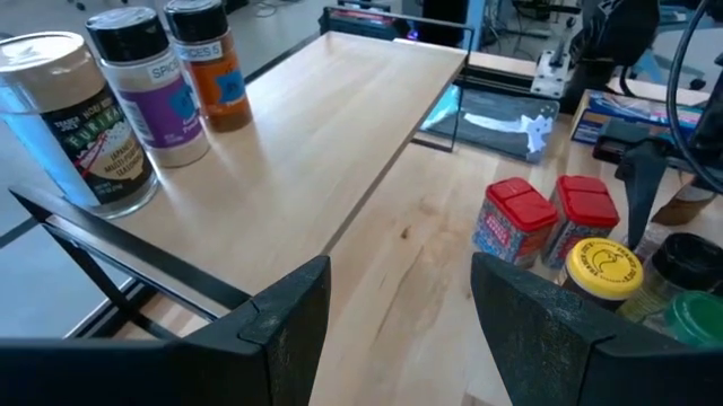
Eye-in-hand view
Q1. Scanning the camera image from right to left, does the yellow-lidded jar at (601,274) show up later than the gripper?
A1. No

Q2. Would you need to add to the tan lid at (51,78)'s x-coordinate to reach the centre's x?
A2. Yes

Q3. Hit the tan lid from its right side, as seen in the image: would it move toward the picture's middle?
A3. No

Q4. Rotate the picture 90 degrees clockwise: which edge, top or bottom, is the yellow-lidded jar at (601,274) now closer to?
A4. Bottom

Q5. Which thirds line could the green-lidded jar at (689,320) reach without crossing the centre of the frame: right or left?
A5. Right

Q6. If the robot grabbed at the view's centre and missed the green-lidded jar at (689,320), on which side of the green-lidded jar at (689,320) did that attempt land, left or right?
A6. Left

